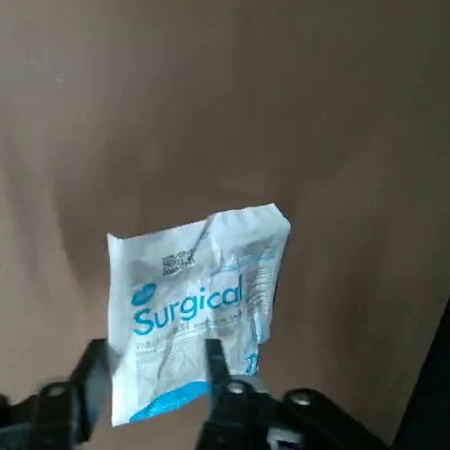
Across and up/down, how far is the QR code located at (178,262) from where the TCP is pointing (centimeters)? A rough figure will do. Write 'NOT_FOUND' for anything that's not in the picture.
=> 1 to the right, 4 up
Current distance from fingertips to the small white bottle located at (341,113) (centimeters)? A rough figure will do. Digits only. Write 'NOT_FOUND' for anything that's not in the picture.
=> NOT_FOUND
